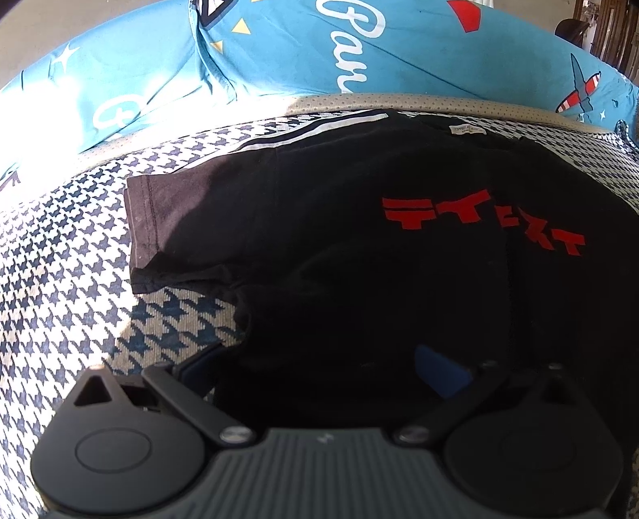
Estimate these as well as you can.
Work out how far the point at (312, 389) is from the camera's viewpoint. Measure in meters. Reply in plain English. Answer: The z-distance from the camera to the point at (312, 389) is 0.136 m.
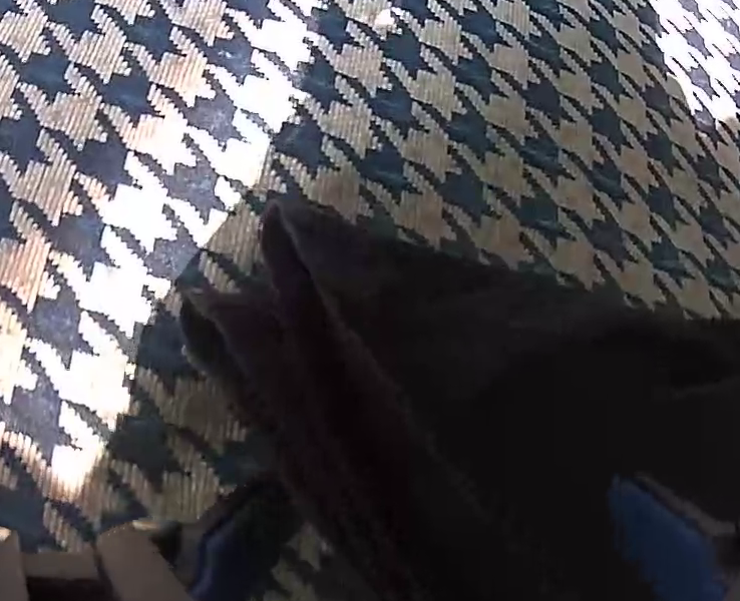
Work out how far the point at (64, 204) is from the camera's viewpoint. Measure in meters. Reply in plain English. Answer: The z-distance from the camera to the point at (64, 204) is 0.168 m.
